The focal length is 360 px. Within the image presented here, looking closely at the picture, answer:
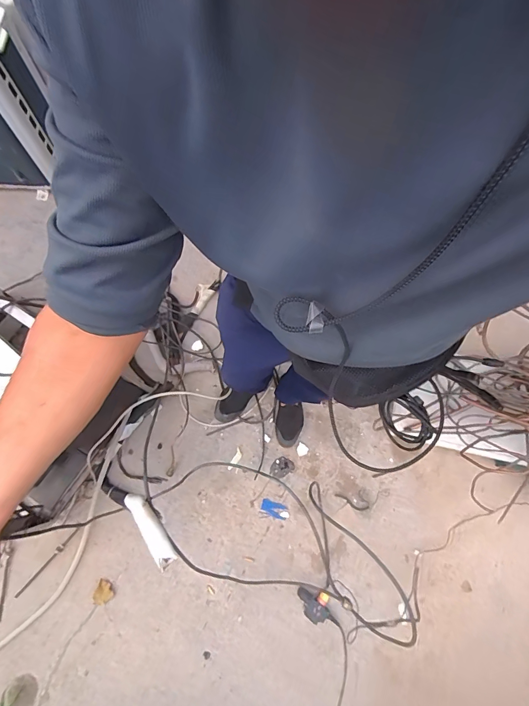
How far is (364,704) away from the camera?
1182mm

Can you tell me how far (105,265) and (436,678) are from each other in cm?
160.5

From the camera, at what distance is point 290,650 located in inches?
47.75

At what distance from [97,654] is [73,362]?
1333 mm

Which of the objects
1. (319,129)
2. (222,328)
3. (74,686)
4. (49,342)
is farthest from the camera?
(74,686)

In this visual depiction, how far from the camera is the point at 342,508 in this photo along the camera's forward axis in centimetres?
133.7

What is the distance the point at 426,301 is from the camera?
27.7cm

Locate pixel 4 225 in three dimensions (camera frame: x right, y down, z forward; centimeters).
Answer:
(-115.6, -56.6, 160.6)

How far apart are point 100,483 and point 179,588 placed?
1.495 ft

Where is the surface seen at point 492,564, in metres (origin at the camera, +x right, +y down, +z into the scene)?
(0.823, 0.765, 1.307)

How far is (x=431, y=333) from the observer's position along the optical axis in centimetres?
30.9

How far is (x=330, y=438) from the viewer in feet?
4.592

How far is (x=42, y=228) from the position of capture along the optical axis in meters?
1.680

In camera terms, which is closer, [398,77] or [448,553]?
[398,77]

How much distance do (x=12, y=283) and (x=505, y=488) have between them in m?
2.114

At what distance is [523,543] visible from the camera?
1331 millimetres

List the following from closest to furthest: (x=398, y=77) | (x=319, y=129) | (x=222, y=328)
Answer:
(x=398, y=77), (x=319, y=129), (x=222, y=328)

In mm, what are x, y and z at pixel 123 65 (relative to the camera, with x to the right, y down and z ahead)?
(-77, -156, 196)

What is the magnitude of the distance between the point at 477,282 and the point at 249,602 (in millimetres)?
1354

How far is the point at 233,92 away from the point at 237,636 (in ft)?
4.877

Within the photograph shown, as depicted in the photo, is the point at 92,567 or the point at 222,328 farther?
the point at 92,567

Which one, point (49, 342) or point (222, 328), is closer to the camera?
point (49, 342)

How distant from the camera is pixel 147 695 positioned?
45.59 inches
